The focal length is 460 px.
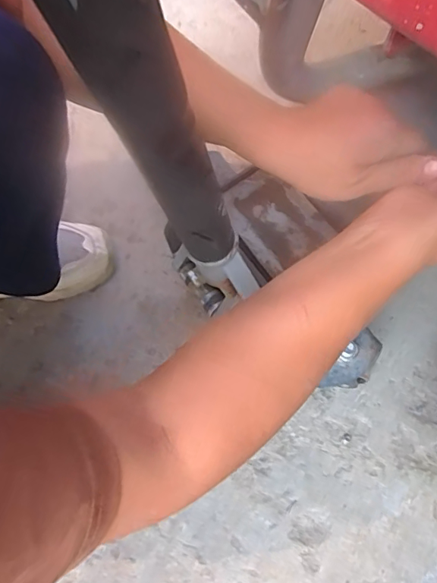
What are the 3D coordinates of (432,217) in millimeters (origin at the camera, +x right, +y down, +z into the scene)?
(144, -49, 309)

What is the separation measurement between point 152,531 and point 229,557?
94mm

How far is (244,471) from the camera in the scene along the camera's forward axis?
0.55m

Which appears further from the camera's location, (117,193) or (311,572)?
(117,193)

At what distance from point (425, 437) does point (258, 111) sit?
16.82 inches

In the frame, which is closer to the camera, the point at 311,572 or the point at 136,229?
the point at 311,572

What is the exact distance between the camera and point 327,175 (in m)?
0.34

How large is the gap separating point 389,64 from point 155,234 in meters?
0.37

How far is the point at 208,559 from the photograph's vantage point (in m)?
0.51

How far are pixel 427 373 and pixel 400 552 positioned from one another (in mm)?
214

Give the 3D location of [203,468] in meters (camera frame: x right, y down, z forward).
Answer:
(-0.008, 0.098, 0.251)

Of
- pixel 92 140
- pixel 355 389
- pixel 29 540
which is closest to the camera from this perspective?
pixel 29 540

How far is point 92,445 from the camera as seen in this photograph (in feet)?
0.73

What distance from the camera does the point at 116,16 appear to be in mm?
181

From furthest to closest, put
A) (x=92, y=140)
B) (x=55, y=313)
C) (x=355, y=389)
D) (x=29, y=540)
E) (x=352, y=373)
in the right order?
(x=92, y=140), (x=55, y=313), (x=355, y=389), (x=352, y=373), (x=29, y=540)

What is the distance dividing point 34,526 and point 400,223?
0.27m

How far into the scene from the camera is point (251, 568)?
50.5 centimetres

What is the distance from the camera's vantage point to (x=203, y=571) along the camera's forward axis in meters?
0.51

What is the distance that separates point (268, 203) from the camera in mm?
520

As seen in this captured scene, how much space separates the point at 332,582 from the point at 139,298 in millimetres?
419

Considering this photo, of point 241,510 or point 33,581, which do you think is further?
point 241,510

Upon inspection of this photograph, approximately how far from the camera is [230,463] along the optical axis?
262 millimetres

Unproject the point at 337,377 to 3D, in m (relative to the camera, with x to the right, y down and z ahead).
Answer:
(0.129, 0.094, 0.489)
